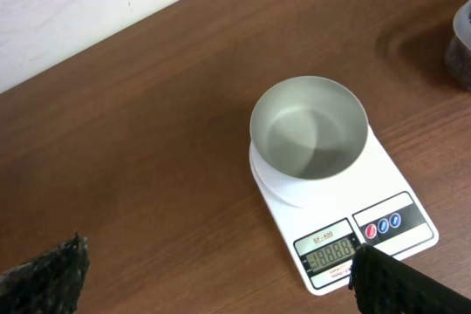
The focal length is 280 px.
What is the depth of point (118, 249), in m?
0.37
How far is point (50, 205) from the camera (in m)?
0.42
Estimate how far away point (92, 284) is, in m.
0.36
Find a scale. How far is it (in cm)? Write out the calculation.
Pixel: (365, 208)
Edges: (277, 224), (396, 168)
Apparent span = √((396 - 277)² + (224 - 168)²) = 132 px
Actual span ≈ 15.2 cm
Depth = focal length · actual span / apparent span = 280 · 15.2 / 132 = 32.2 cm
